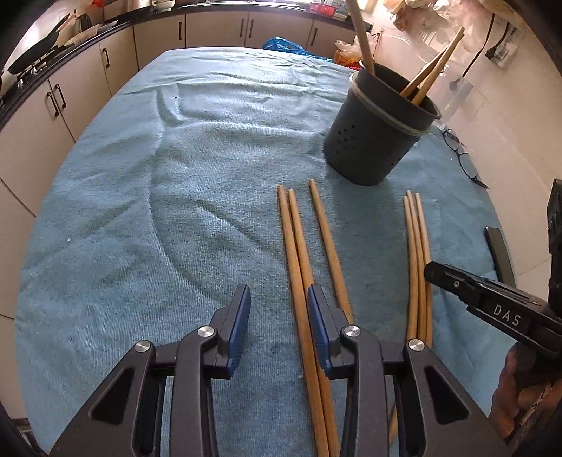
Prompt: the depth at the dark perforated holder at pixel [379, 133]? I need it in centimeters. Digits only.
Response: 14.1

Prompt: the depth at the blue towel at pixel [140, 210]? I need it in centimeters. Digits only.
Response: 14.1

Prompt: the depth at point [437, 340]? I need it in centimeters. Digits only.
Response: 13.9

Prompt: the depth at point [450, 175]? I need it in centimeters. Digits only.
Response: 26.0

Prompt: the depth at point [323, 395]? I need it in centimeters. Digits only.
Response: 10.7

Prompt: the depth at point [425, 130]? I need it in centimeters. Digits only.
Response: 12.9

